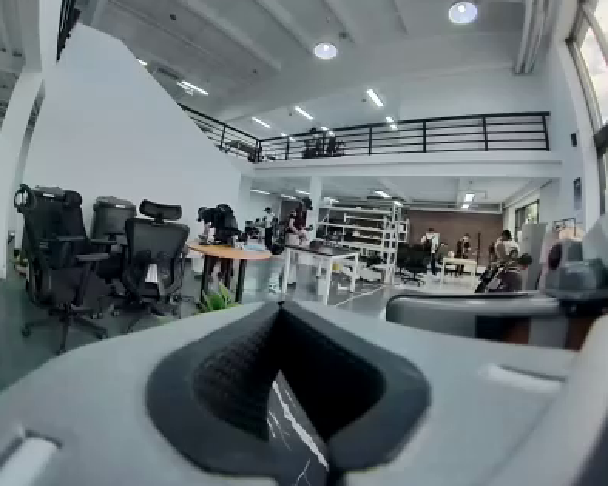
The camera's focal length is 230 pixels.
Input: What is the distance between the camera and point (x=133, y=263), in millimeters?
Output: ~1701 millimeters
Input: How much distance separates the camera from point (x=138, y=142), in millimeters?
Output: ~2884 millimeters
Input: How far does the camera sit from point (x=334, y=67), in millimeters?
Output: ~5355 millimeters
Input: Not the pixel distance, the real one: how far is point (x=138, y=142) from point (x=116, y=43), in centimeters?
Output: ~174.1 centimeters
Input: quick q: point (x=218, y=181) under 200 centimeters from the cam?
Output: no
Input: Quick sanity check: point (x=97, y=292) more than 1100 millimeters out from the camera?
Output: yes
